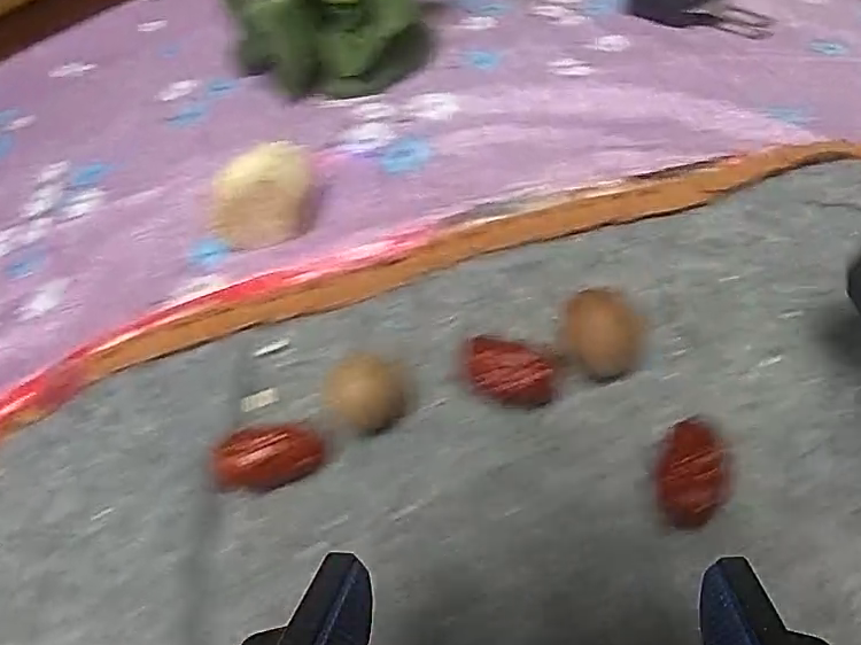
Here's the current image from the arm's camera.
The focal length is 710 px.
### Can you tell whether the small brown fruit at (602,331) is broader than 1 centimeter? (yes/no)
yes

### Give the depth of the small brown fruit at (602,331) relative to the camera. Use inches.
Its depth is about 7.5 inches.

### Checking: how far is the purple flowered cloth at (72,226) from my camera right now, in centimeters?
It's about 29.2 centimeters away.

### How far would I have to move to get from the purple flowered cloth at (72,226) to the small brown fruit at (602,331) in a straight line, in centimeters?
Around 27.7 centimeters, point to point.

